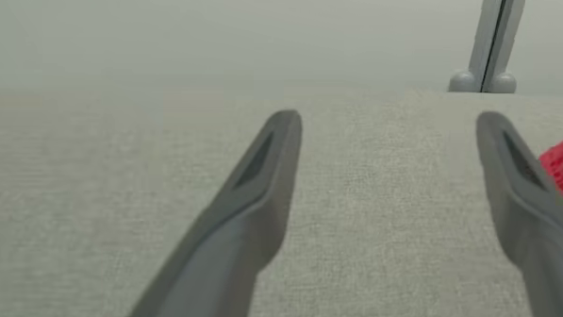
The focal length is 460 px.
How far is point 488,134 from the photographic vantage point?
0.295 ft

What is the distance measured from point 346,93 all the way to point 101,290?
0.795 ft

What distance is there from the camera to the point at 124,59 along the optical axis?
73.0 cm

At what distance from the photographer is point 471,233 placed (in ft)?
0.829

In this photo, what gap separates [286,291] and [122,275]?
0.265ft

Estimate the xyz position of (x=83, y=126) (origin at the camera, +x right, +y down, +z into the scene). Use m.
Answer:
(-0.139, -0.025, 0.377)

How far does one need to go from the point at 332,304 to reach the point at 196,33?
543mm

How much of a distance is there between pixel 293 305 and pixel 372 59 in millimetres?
517

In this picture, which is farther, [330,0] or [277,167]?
[330,0]

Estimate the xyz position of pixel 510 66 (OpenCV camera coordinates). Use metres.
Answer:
(0.360, -0.142, 0.666)

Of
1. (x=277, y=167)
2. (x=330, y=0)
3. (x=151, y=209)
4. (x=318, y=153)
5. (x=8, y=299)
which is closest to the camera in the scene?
(x=277, y=167)

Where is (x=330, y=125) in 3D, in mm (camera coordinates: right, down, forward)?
(38, -25, 360)

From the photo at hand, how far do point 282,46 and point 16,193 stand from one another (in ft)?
1.445

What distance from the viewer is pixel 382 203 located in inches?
11.01

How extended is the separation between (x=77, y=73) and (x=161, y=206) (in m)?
0.531

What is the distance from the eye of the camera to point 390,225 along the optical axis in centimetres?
26.5

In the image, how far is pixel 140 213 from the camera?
0.292m

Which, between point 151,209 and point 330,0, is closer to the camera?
point 151,209

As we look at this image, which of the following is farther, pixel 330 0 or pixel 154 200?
pixel 330 0

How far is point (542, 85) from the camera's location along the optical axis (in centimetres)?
68.0

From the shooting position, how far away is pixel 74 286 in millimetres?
256

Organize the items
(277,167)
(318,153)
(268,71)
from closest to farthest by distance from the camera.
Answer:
(277,167) < (318,153) < (268,71)

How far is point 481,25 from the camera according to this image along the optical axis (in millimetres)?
631
